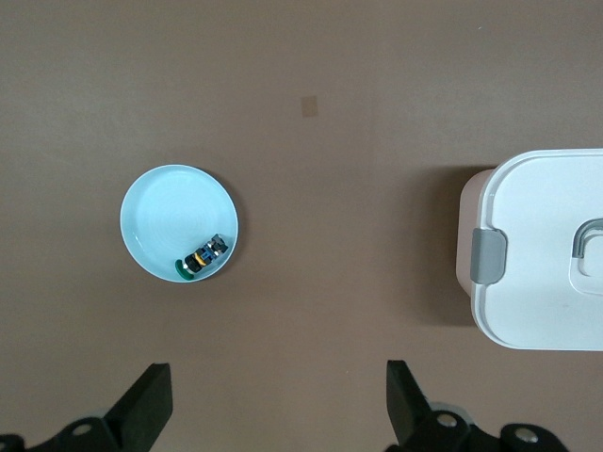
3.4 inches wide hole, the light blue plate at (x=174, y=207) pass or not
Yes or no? No.
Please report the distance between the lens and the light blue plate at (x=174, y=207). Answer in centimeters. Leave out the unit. 57.7
